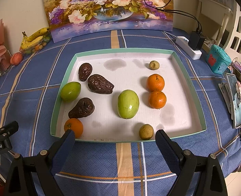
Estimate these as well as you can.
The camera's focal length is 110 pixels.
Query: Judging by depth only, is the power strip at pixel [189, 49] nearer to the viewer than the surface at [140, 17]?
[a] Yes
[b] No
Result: [a] Yes
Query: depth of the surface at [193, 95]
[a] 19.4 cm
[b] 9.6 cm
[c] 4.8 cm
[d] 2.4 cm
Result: [a] 19.4 cm
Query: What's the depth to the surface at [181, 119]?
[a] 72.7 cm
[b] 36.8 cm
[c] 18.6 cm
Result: [c] 18.6 cm
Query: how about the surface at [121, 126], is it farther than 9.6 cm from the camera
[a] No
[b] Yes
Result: [b] Yes
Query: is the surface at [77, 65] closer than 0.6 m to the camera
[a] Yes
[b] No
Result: [a] Yes
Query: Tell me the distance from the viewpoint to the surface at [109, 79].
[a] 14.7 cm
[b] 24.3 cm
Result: [b] 24.3 cm
